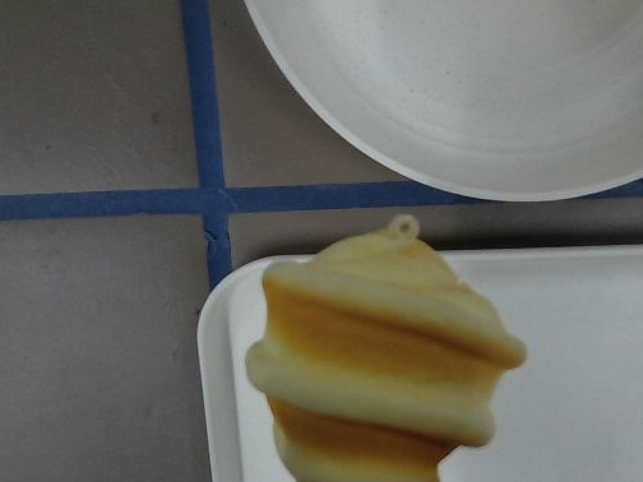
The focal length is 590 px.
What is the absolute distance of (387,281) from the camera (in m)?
0.134

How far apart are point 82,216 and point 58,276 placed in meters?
0.028

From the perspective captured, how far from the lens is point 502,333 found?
5.36 inches

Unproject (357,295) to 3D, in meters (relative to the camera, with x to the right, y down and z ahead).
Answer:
(0.008, 0.012, 0.128)

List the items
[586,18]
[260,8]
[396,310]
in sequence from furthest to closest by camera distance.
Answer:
[586,18], [260,8], [396,310]

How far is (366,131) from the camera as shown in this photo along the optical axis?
7.99 inches

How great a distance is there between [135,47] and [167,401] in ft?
0.473

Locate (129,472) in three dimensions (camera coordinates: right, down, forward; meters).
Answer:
(-0.086, 0.104, 0.263)

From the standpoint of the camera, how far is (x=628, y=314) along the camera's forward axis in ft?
0.796

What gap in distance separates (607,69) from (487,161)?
0.054 meters

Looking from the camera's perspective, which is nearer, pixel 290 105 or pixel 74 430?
pixel 290 105

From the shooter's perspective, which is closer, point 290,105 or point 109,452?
point 290,105

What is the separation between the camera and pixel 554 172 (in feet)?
0.688

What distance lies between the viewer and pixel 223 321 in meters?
0.241

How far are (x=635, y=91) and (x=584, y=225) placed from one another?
5.3 centimetres

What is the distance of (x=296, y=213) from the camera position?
0.234 metres

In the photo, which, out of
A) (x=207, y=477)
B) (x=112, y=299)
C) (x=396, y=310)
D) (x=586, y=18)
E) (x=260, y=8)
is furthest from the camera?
(x=207, y=477)

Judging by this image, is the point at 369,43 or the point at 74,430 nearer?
the point at 369,43

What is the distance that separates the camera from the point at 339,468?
4.87 inches

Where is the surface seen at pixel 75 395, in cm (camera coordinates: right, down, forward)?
(-10.6, 6.7, 25.4)

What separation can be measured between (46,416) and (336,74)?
0.622 ft

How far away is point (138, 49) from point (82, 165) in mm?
49

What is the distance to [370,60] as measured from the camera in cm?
21.4
